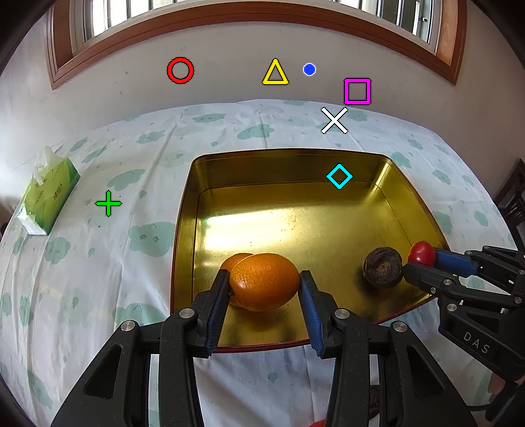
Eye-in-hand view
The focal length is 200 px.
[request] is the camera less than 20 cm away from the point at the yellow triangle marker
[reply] No
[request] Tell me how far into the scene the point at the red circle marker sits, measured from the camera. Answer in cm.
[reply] 42.0
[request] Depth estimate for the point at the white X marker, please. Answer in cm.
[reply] 37.7
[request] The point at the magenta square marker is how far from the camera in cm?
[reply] 49.3
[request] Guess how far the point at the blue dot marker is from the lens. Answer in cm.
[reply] 44.8
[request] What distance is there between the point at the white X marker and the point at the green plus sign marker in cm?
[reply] 44.3
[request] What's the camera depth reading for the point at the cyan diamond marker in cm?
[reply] 23.8
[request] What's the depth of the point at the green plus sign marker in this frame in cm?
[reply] 21.8
